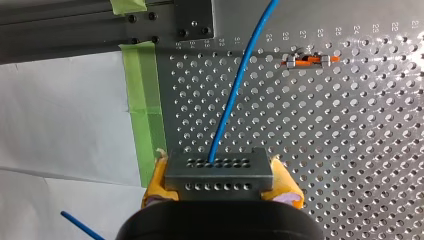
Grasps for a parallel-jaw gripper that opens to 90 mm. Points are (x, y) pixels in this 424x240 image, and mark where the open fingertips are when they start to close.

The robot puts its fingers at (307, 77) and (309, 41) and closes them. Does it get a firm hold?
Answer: Yes

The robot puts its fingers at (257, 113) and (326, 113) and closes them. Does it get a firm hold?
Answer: No

